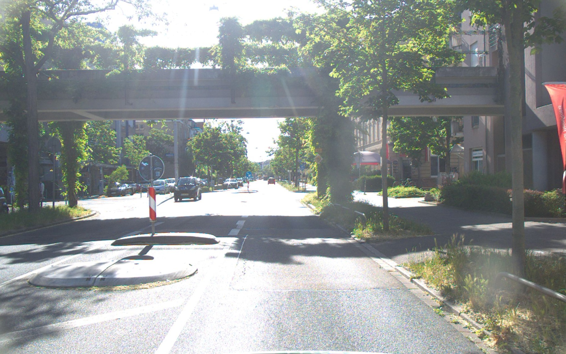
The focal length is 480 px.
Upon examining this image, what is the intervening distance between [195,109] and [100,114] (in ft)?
19.5

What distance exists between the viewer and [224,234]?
1302 centimetres

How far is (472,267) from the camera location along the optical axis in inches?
278

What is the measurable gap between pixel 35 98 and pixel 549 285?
1820cm

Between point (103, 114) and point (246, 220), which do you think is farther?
point (103, 114)

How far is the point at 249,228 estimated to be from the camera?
1449cm

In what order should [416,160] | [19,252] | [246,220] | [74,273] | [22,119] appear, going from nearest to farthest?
[74,273], [19,252], [246,220], [22,119], [416,160]

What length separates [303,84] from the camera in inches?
851

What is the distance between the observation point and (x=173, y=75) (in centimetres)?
2188

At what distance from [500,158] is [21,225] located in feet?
80.0

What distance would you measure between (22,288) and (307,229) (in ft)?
28.1

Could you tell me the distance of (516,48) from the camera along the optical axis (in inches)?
233

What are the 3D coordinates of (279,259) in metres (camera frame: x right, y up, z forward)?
(-0.16, -1.52, 8.95)

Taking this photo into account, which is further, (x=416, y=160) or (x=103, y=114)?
(x=416, y=160)

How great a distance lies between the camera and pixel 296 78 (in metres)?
22.0

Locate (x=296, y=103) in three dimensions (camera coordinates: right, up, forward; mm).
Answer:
(396, 3171, 22538)

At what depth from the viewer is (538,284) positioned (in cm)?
512

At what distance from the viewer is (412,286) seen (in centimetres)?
664

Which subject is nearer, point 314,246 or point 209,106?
point 314,246

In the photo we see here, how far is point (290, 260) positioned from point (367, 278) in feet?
6.84

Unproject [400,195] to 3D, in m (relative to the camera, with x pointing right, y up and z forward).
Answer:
(6.46, -1.14, 27.29)

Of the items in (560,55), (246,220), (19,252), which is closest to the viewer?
(19,252)

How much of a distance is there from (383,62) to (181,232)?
6983 millimetres
